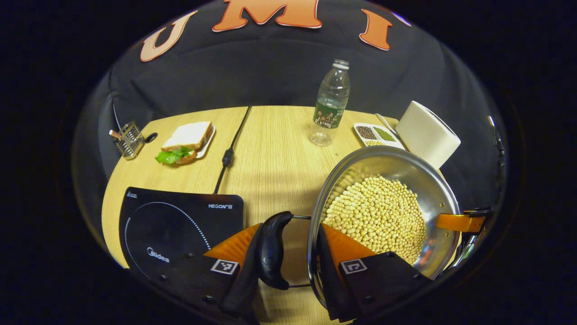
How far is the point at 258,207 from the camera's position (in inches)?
5.93

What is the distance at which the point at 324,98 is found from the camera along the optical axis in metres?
0.171

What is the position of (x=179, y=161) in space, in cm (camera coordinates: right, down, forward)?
(-15.5, -0.4, 15.9)

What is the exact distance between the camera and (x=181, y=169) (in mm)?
167

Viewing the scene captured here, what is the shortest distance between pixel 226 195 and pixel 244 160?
0.082 meters

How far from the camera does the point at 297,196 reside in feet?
0.544

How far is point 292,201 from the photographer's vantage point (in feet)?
0.526

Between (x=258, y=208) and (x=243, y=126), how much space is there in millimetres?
174

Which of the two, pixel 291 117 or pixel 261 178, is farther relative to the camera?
pixel 291 117

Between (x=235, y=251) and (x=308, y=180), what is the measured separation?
13.0cm

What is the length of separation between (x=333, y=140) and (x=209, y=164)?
0.679 ft

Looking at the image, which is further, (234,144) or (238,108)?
(238,108)

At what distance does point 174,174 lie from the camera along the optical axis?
0.528 feet

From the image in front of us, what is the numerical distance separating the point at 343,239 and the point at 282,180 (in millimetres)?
110

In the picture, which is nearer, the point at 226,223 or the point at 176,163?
the point at 226,223

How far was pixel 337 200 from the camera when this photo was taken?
0.150 m

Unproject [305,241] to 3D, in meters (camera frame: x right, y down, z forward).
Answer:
(0.019, 0.094, 0.130)

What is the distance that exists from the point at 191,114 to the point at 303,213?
34.9 centimetres

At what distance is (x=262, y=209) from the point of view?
150 mm

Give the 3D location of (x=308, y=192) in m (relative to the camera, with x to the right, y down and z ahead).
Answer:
(0.025, 0.040, 0.170)

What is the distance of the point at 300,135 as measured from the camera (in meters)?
0.241

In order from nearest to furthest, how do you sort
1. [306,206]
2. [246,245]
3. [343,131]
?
1. [246,245]
2. [306,206]
3. [343,131]

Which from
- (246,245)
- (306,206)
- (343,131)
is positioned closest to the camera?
(246,245)
